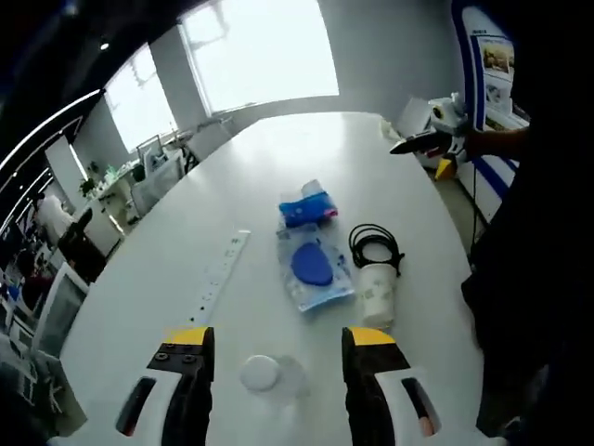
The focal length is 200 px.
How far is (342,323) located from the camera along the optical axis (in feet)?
1.033

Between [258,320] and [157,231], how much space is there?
0.606m

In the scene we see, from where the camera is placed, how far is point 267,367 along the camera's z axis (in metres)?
0.137

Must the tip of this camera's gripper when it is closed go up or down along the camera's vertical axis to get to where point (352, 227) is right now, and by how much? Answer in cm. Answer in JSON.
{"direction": "up", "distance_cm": 7.5}

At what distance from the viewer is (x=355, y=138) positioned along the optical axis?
2.931ft

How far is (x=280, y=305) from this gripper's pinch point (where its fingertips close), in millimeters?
258

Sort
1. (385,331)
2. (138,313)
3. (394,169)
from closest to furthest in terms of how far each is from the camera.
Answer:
(385,331) → (138,313) → (394,169)

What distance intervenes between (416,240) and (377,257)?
0.118 meters

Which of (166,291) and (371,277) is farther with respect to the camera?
(166,291)

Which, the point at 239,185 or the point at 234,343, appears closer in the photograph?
the point at 234,343

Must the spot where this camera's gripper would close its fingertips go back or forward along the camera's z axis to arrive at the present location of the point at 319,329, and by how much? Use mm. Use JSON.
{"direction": "forward", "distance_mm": 194}

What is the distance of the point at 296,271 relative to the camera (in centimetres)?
39.8

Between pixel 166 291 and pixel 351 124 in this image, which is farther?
pixel 351 124

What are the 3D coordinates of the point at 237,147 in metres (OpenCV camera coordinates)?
(-0.333, -0.601, 1.200)

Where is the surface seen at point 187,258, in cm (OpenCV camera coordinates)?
(-29.2, 6.4, 52.4)

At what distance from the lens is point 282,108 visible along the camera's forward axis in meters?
2.077

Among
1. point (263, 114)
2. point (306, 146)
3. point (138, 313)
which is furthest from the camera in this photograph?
point (263, 114)

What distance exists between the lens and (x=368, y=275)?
1.019 feet

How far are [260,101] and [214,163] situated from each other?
1.653 metres

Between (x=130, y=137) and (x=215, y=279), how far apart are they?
14.607 feet

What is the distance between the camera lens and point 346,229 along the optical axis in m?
0.467

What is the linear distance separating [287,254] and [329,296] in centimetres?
14.2

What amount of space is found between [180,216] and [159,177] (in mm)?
361

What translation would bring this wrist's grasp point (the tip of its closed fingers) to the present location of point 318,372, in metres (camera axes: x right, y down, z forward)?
(0.055, 0.169, 0.139)

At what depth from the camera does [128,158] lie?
10.339 feet

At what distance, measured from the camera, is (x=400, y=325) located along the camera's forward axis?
281 millimetres

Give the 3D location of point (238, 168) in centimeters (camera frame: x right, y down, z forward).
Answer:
(-23.6, -33.1, 89.9)
